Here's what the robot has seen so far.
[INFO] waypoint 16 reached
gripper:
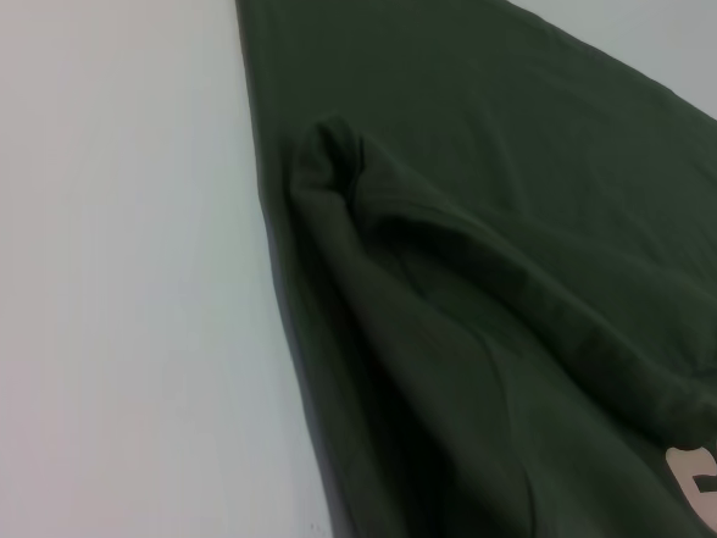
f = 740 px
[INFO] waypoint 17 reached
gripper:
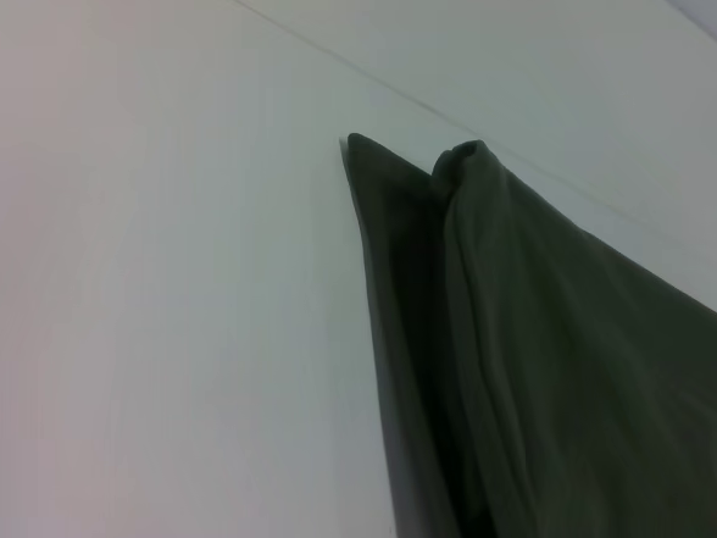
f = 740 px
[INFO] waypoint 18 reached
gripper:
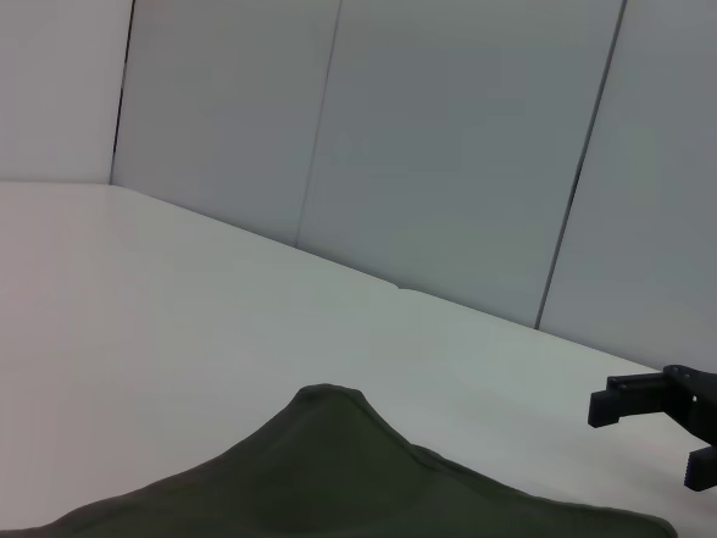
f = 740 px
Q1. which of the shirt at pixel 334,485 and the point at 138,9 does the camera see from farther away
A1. the point at 138,9

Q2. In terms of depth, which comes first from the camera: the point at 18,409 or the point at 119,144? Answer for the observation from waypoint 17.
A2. the point at 18,409

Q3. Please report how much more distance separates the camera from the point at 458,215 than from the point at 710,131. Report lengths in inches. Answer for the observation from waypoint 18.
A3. 6.3 inches

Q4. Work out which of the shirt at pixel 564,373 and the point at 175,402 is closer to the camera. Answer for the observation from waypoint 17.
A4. the point at 175,402

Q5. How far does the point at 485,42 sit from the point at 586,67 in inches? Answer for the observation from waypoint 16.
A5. 4.2 inches

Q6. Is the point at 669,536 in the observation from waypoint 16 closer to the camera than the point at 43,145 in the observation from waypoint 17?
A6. no

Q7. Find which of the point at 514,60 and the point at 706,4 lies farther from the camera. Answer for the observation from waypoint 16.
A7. the point at 706,4

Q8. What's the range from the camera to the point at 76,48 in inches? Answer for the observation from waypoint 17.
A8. 9.6 inches

